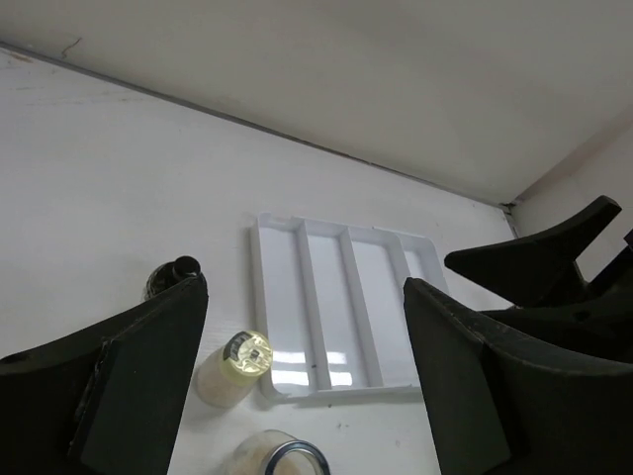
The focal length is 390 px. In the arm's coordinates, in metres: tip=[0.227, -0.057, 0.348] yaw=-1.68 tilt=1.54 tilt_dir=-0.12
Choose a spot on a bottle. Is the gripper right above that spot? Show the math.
Bottle: pixel (172, 272)
Where the gripper would land: (168, 439)
Gap right in the picture ≈ -0.041 m
Gap up in the picture ≈ 0.117 m
Picture right, in the arm's axes = (cos(yaw), sin(yaw)) = (cos(-1.68), sin(-1.68)) = (-0.109, -0.994)
Picture up, in the arm's axes = (-sin(yaw), cos(yaw)) = (0.994, -0.109)
Move = gap right × picture right + gap up × picture up = -0.041 × (-0.109, -0.994) + 0.117 × (0.994, -0.109) = (0.121, 0.028) m
Goal = tip + move = (0.227, -0.057) + (0.121, 0.028) = (0.348, -0.029) m
Distance to move = √(0.121² + 0.028²) = 0.124 m
Lined up (within 0.02 m)? 0.124 ≥ 0.02, so no
